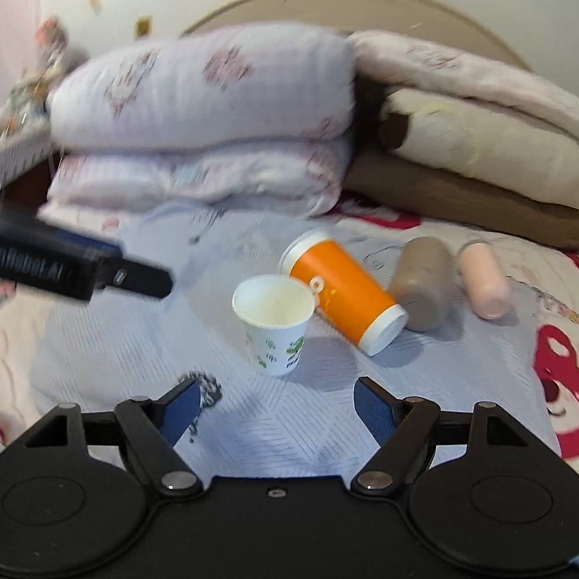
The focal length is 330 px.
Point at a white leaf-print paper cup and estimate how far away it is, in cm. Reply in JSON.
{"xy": [275, 308], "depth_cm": 28.9}
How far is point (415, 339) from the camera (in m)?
0.35
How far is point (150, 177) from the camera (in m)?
0.57
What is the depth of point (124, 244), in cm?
51.5
